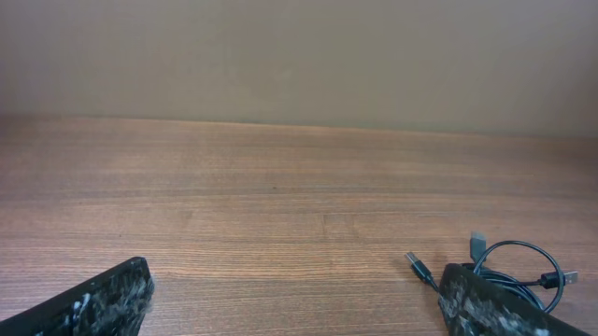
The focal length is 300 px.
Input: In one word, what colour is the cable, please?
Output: Black
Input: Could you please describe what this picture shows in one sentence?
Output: A coiled black cable with connectors lies on the right side of a wooden surface in front of a plain pale wall, with dark gripper fingers at the bottom corners.
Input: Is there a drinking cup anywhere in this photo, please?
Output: No, there is no drinking cup in view.
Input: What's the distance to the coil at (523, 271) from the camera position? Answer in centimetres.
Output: 33.4cm
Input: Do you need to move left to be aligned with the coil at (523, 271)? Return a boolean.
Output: False
